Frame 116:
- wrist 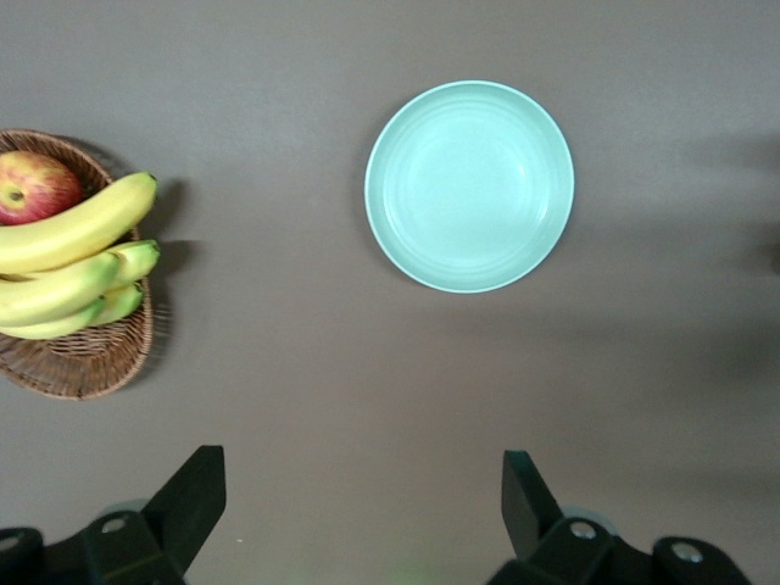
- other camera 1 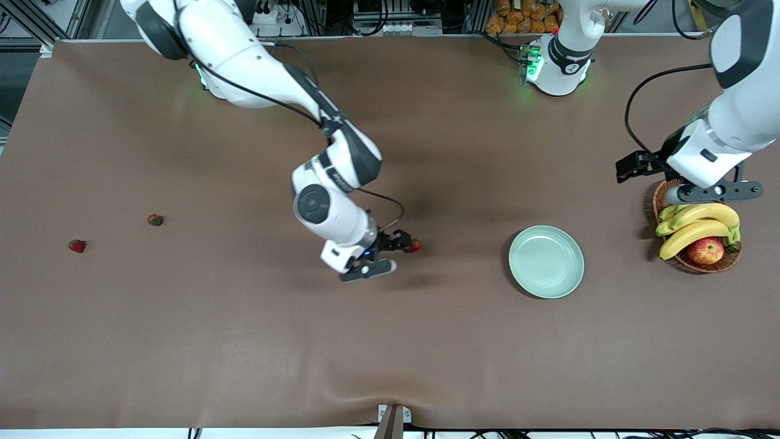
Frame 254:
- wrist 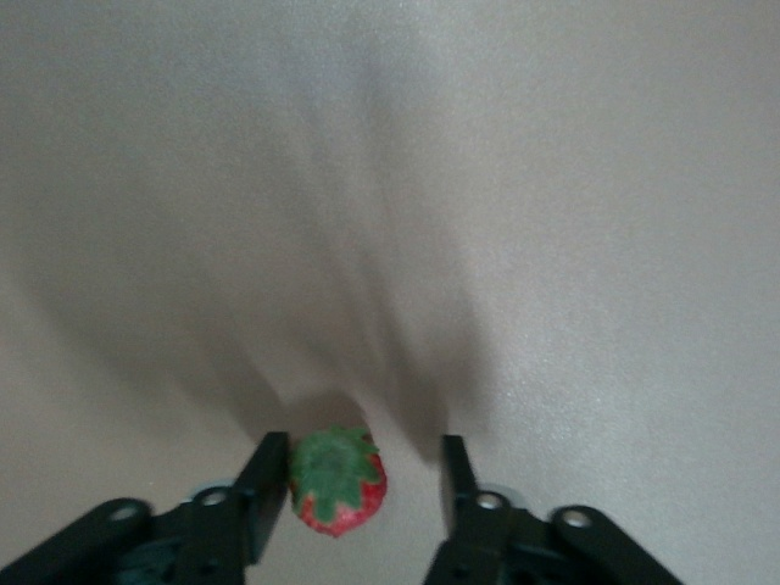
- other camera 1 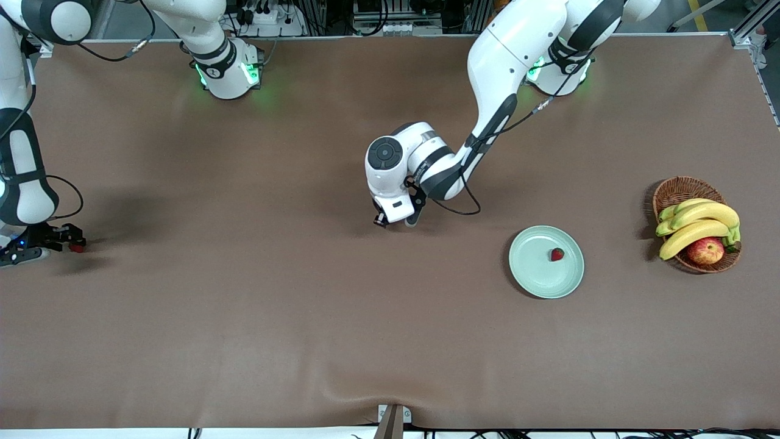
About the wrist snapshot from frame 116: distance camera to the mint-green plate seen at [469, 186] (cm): 46.7
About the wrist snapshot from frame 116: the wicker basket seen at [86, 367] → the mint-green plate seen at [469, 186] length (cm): 46.1
